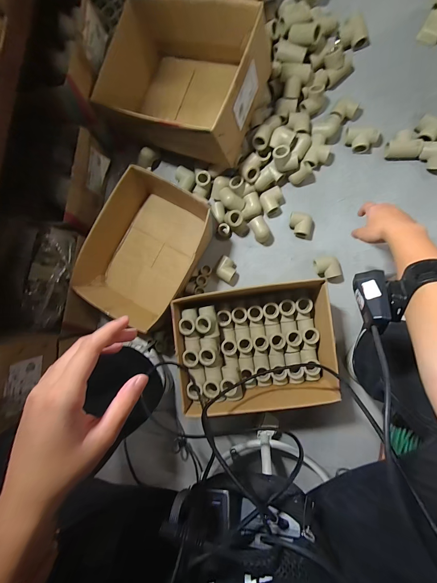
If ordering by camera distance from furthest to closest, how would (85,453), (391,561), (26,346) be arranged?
(26,346)
(391,561)
(85,453)

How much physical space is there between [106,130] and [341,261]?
0.611 metres

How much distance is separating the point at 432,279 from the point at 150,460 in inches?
25.03

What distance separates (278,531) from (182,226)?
1.784 ft

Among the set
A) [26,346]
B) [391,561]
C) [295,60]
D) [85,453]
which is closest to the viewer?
[85,453]

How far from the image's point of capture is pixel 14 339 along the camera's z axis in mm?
424

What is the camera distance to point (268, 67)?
19.87 inches

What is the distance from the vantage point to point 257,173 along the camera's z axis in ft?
1.796

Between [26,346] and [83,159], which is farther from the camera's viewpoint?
[83,159]

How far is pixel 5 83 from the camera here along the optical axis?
31.6 centimetres

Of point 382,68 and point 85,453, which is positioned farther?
point 382,68

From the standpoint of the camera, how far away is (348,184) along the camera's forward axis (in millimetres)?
573

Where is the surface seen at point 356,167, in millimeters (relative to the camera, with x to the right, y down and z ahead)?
(316, -285, 574)

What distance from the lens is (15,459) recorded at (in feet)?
0.544

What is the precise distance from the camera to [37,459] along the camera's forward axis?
0.522 ft

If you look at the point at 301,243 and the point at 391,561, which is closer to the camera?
the point at 391,561

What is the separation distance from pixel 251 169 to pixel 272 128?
108 mm

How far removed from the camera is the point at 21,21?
0.326 meters

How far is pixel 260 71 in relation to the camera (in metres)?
0.484

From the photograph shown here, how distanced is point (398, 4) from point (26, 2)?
733mm

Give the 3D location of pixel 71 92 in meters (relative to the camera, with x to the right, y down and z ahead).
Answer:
(-0.269, -0.363, 0.457)

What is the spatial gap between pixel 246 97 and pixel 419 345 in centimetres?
49.7

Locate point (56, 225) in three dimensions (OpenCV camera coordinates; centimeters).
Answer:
(-34.1, -13.8, 52.7)
